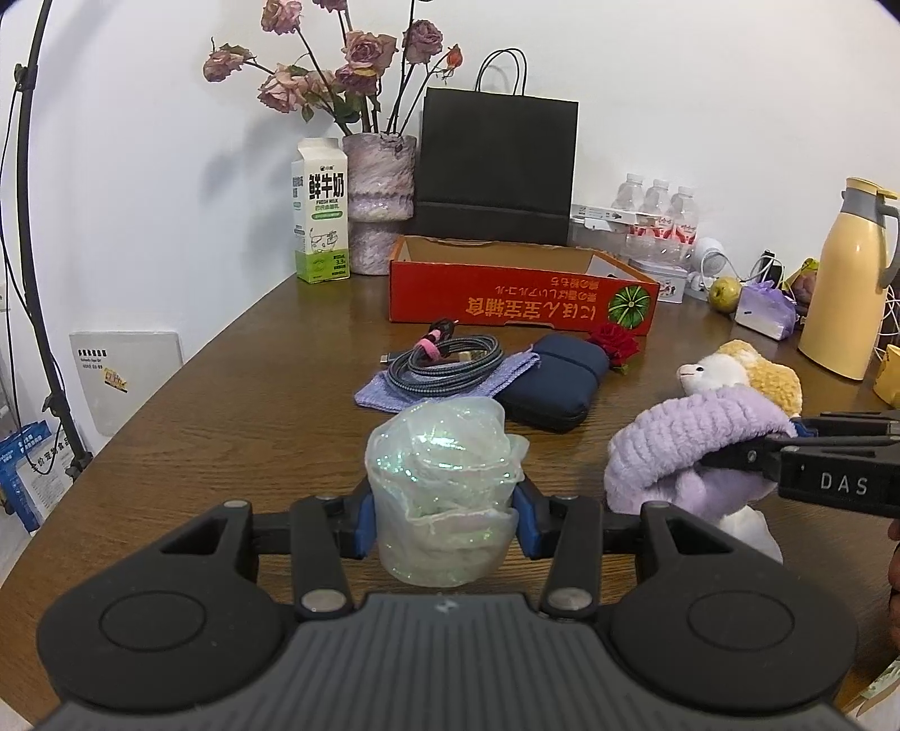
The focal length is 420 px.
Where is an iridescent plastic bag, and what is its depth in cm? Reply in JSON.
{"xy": [442, 465], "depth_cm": 11.2}
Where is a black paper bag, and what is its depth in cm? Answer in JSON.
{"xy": [495, 168], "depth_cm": 61.7}
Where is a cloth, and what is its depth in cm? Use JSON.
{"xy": [376, 394], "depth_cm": 31.2}
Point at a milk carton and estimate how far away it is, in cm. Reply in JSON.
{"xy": [320, 171], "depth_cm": 56.0}
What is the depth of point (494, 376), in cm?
29.7
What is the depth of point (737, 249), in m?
0.772
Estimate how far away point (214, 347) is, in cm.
39.3
